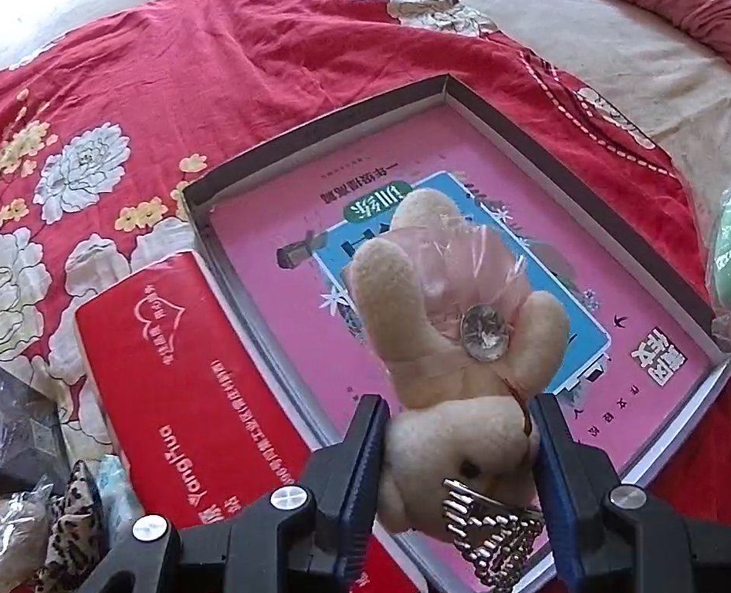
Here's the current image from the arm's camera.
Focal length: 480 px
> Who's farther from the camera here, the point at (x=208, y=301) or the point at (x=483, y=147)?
the point at (x=483, y=147)
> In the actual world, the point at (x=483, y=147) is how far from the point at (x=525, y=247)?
approximately 9.4 centimeters
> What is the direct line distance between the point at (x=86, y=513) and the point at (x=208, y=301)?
approximately 10.7 centimeters
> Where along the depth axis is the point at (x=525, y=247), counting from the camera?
approximately 29.6 centimeters
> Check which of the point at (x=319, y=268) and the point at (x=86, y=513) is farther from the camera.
the point at (x=319, y=268)
